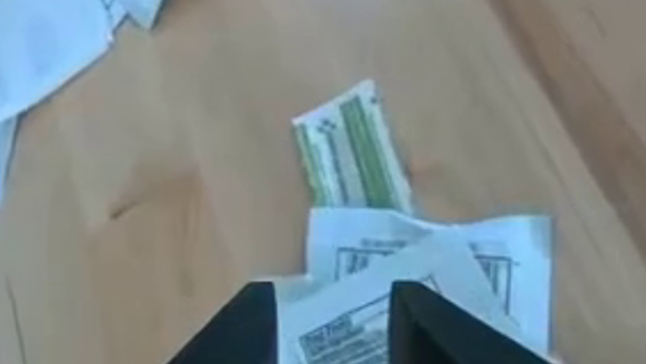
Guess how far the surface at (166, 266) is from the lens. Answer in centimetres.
Its depth is about 20.3 cm.
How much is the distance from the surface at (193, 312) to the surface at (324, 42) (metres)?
Around 0.079 m, point to point.
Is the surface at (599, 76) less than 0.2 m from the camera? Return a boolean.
true
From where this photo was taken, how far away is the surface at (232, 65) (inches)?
That's 8.2 in.
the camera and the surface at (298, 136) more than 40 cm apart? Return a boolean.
false
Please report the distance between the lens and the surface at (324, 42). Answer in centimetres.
That's 19.7 cm.
